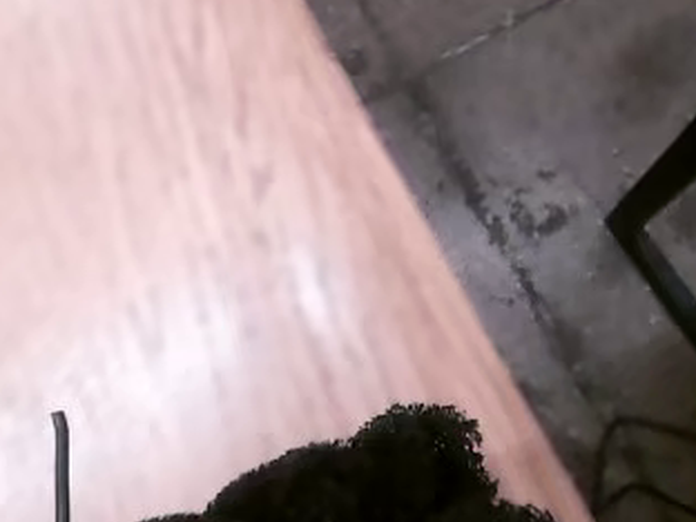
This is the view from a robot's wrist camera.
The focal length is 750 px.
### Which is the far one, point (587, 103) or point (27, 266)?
point (587, 103)

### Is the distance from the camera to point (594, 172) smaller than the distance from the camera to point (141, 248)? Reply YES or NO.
NO

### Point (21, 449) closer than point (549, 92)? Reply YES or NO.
YES

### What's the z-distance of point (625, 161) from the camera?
0.761 m

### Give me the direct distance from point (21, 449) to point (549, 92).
0.743 m

